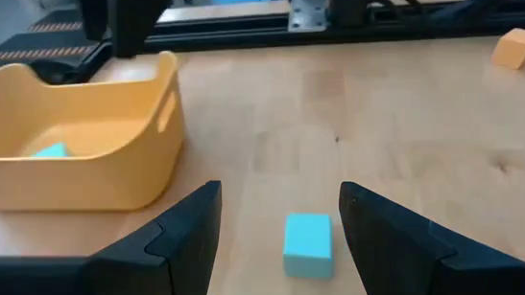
After turning the image a quarter turn counterclockwise, would the orange cube at (518, 41) sit below or above the light blue cube at (307, 242)?
1. above
2. below

1. above

Suppose a leash fixed at the camera lets a toy go as far as the orange cube at (518, 41) at most. Could the toy get to the light blue cube at (307, 242)?
1. yes
2. no

1. yes

On a slide of this picture viewed from its reverse side, which way from the blue block at (54, 148) is the light blue cube at (307, 242), right or left?
1. right
2. left

2. left

To close the horizontal gap between the blue block at (54, 148) and the gripper by moving only the gripper, should it be shifted right or left?
1. left
2. right

1. left

